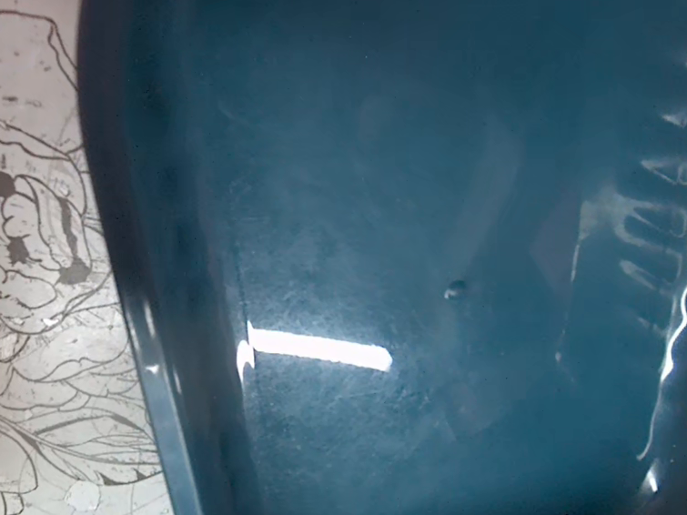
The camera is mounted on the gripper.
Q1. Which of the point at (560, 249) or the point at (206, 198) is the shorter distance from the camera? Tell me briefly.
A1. Looks like the point at (206, 198).

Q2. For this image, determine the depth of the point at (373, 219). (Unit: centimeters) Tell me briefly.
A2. The depth is 17.1 centimeters.

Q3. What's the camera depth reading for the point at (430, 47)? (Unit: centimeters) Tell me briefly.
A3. Its depth is about 15.6 centimeters.

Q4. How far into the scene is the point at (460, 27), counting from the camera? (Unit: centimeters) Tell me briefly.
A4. 15.7 centimeters from the camera.

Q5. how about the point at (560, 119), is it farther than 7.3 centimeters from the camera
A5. Yes.

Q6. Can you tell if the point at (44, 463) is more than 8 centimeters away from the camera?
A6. Yes.

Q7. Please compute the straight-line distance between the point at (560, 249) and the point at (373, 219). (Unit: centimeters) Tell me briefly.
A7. Around 5.5 centimeters, point to point.

